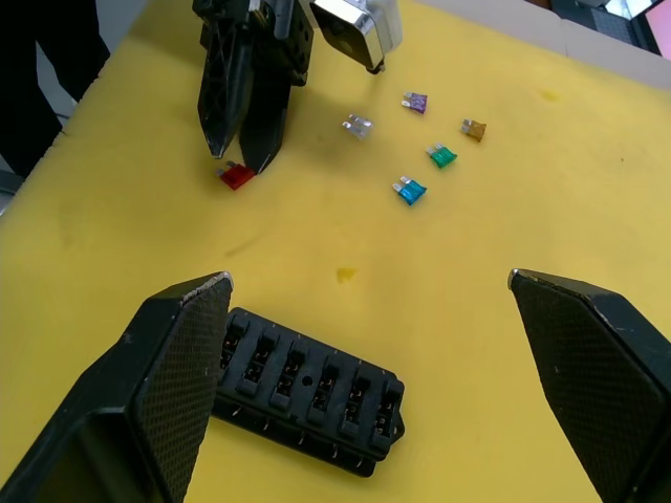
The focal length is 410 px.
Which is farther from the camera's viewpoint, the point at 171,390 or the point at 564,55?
the point at 564,55

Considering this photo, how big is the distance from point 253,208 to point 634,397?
0.679 ft

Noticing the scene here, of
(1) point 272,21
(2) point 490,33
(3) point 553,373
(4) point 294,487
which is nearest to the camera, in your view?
(3) point 553,373

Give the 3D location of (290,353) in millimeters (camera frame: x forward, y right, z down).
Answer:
(185, -20, 47)

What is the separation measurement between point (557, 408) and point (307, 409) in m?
0.114

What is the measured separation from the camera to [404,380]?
212mm

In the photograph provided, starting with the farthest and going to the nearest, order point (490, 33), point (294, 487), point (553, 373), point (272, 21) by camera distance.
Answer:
point (490, 33) > point (272, 21) > point (294, 487) > point (553, 373)

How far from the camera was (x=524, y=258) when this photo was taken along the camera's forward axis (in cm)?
26.9

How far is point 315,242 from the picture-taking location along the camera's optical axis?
0.784 feet

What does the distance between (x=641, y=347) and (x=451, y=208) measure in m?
0.220

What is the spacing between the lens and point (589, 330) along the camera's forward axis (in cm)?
7.1

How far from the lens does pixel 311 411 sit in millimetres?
173

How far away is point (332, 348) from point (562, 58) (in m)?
0.408

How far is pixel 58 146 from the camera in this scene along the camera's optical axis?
231mm

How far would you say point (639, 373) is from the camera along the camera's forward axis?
6.0 cm

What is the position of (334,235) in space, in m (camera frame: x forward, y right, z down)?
(0.245, 0.000, -0.009)

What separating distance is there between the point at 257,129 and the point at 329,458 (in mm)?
198

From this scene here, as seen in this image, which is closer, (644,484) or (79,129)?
(644,484)

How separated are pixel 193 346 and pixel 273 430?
12.3 cm

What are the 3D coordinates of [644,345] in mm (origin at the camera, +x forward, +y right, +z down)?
(63, 49, 15)

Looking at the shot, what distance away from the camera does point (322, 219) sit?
248mm

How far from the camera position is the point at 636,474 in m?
0.062
